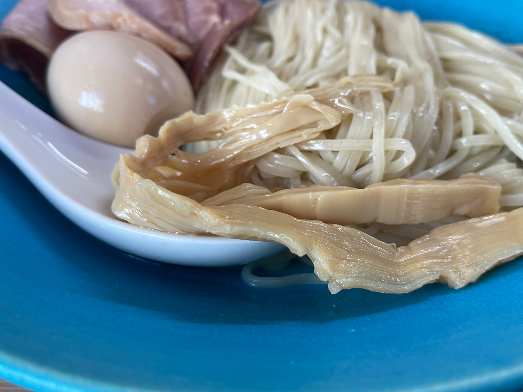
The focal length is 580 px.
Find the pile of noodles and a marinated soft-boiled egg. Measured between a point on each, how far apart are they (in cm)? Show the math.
Pile of noodles: at (422, 107), depth ≈ 20.4 cm
Marinated soft-boiled egg: at (116, 86), depth ≈ 19.4 cm
Gap across the image ≈ 10.4 cm
Depth gap = 20.4 − 19.4 = 1.0 cm
Straight-line distance = √(gap across the image² + depth gap²) = √(10.4² + 1.0²) = 10.4 cm
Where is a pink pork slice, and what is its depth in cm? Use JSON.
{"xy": [198, 15], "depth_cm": 23.1}
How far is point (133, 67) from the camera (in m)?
0.198
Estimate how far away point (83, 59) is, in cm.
19.7
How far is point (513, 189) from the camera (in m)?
0.197
